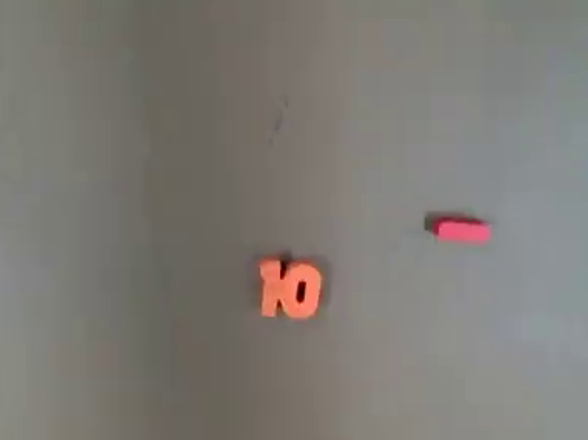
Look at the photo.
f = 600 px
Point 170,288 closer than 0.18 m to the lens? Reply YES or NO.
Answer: NO.
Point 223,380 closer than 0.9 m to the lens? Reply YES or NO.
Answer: YES.
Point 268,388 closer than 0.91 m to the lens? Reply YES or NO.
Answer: YES.
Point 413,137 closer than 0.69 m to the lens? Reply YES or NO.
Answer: YES.
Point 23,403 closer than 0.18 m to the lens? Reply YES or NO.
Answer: NO.
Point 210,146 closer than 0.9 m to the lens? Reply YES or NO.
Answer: YES.
